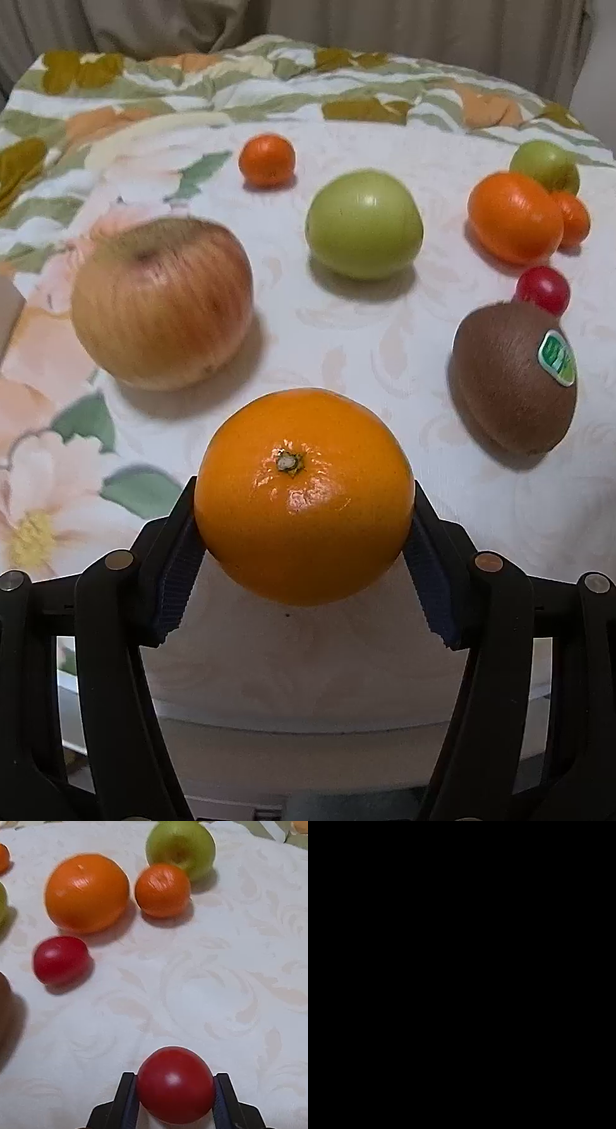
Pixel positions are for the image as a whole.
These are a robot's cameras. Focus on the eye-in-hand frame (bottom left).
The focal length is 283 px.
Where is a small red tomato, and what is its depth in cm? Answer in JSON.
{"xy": [175, 1084], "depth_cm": 10.3}
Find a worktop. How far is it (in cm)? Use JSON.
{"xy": [242, 992], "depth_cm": 15.9}
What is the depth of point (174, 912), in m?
0.17
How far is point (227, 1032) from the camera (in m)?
0.15
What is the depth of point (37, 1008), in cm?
15.7
